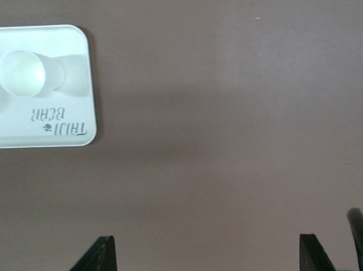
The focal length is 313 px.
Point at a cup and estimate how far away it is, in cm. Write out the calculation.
Location: (24, 74)
Opposite edges: (30, 51), (30, 96)
Apparent span = 96 - 51 = 45 px
Physical span ≈ 7.6 cm
Depth = focal length × physical span / apparent span = 313 × 7.6 / 45 = 52.9 cm
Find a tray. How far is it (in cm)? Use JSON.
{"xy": [73, 104], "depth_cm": 57.7}
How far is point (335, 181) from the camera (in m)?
0.592
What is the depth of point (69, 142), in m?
0.588
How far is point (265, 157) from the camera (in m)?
0.588
